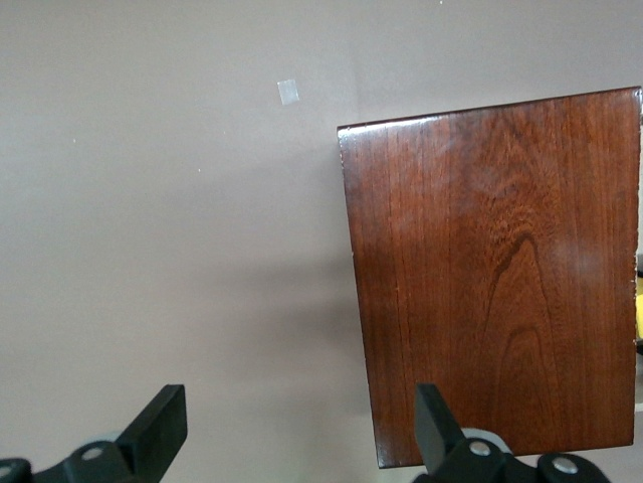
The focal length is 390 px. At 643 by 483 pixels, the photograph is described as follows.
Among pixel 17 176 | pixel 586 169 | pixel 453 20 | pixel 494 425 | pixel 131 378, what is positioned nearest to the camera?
pixel 586 169

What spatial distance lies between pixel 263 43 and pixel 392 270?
36.3 centimetres

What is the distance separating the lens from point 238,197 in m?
0.56

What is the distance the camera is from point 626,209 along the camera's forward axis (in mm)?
341

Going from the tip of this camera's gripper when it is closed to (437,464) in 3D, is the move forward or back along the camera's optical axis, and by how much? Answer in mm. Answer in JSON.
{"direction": "back", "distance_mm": 48}

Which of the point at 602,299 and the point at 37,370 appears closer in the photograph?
the point at 602,299

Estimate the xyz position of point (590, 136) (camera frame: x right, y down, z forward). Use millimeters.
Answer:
(228, -94, 331)

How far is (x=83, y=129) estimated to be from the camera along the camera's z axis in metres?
0.55

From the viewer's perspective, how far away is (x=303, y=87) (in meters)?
0.53

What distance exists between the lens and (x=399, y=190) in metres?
0.34

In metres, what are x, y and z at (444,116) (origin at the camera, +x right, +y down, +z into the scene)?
(0.103, -0.111, 0.333)

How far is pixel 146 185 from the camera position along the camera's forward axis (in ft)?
1.85

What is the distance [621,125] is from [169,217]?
542 mm

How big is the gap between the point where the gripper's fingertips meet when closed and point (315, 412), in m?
0.51

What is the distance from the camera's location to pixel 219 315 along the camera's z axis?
599mm

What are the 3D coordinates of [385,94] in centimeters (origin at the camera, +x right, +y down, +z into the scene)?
(8.2, -20.5, 52.6)

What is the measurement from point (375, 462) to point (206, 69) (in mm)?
655

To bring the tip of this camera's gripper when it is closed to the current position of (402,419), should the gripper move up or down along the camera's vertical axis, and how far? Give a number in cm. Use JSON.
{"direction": "down", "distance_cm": 11.1}

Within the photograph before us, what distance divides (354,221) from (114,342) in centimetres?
48.1

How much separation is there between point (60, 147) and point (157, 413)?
1.877ft

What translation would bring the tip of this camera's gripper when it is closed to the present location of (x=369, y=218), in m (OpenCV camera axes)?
(0.050, -0.086, 0.186)

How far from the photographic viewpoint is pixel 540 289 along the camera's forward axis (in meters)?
0.36

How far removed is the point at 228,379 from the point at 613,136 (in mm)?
583

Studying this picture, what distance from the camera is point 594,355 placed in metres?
0.37

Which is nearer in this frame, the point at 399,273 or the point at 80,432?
the point at 399,273

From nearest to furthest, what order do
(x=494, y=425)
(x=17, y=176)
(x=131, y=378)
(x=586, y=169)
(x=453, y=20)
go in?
(x=586, y=169) < (x=494, y=425) < (x=453, y=20) < (x=17, y=176) < (x=131, y=378)

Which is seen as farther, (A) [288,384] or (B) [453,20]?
(A) [288,384]
